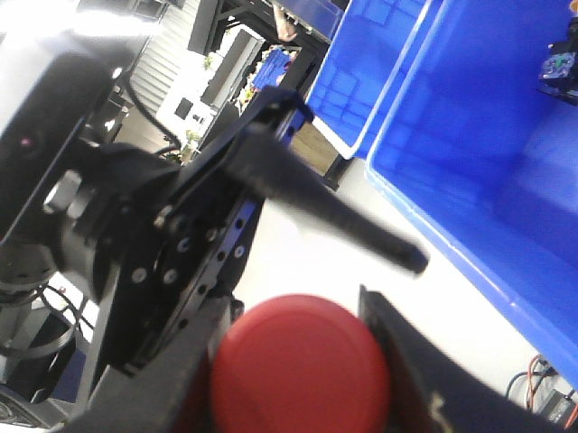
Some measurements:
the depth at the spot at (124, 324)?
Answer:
Approximately 17.2 centimeters.
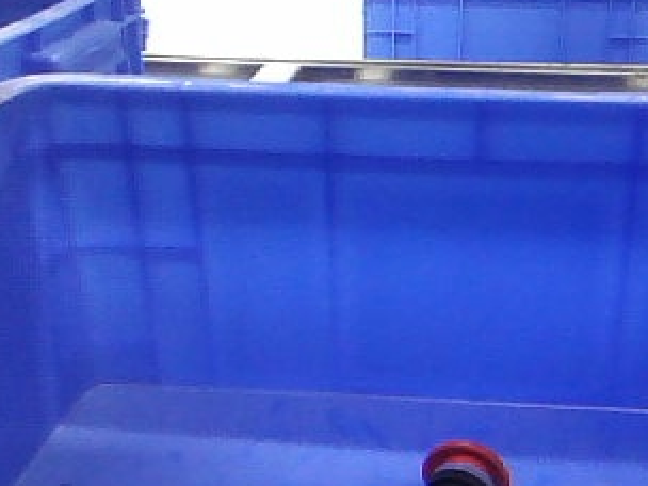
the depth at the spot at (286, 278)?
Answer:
Approximately 51.3 centimeters.
